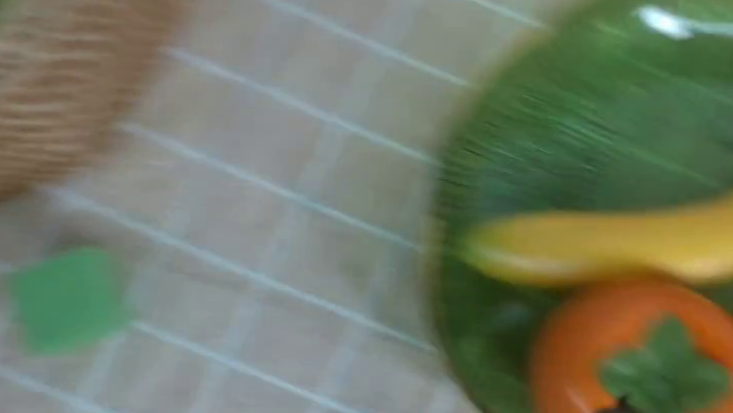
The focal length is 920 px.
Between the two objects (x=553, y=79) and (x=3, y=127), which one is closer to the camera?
(x=3, y=127)

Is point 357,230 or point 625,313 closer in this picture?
point 625,313

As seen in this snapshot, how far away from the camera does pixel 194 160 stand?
16.37 inches

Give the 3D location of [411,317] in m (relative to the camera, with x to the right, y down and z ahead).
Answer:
(0.020, 0.049, 0.406)

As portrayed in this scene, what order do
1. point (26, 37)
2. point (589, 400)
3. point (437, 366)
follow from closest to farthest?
point (26, 37) → point (589, 400) → point (437, 366)

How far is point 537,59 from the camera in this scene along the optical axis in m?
0.40

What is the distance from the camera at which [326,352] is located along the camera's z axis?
40.0cm

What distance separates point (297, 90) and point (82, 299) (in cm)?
13.8

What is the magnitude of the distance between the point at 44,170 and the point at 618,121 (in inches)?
9.89

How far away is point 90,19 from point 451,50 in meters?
0.18

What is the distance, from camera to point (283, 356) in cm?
39.9

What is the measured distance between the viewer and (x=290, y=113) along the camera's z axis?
42.3cm

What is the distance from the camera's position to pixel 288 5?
1.423 ft

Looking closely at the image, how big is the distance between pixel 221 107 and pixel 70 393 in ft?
0.47

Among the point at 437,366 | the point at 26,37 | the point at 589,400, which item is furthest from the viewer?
the point at 437,366

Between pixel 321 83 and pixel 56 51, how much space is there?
14.8 cm

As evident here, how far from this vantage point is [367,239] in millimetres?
412

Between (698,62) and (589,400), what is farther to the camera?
(698,62)

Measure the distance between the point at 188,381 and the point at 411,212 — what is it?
0.12 meters

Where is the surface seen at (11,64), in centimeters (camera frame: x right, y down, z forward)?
(-11.1, -4.4, 28.9)

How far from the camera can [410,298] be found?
1.337 feet

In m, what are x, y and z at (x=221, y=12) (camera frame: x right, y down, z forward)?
(-0.068, -0.090, 0.432)

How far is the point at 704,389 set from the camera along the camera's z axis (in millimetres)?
322
